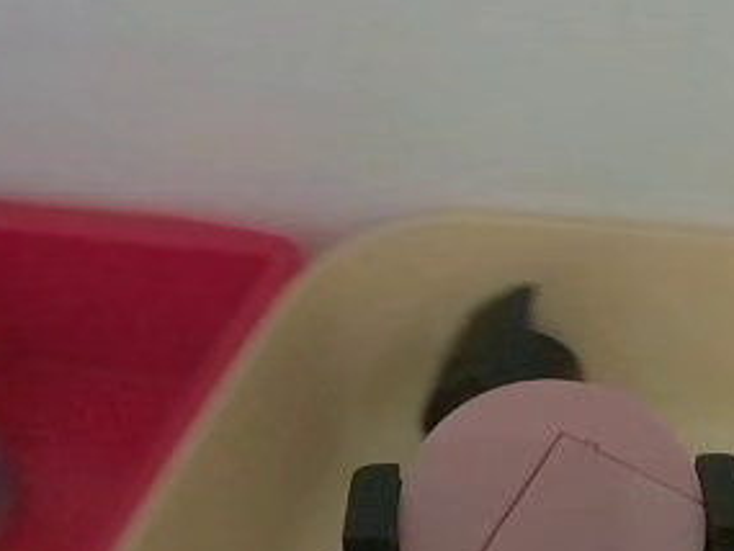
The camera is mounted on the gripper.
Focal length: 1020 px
Prompt: Find the distance between the point at column 91, row 78 and the camera.
A) 53.8 cm
B) 35.4 cm
Response: B

Prompt: Which would the camera see as farther away: the point at column 542, row 263 or the point at column 27, row 196?
A) the point at column 542, row 263
B) the point at column 27, row 196
Response: B

Prompt: How far does the camera sit from the point at column 289, row 279?
A) 19.1 cm
B) 32.7 cm
C) 56.0 cm
D) 96.0 cm
Response: B

Prompt: Find the depth of the point at column 68, row 55.
A) 64.5 cm
B) 35.0 cm
Response: B

Prompt: depth of the point at column 238, row 60
A) 32.7 cm
B) 86.4 cm
C) 53.2 cm
D) 20.1 cm
Response: A

Prompt: Checking: how far is the point at column 542, row 263 from the point at column 27, row 196?
A) 32.8 cm
B) 52.4 cm
C) 83.7 cm
D) 20.5 cm
Response: D

Prompt: How far into the scene is the point at column 11, row 325, counting from the camera?
A) 20.8 cm
B) 144.3 cm
C) 39.6 cm
D) 75.6 cm
Response: C

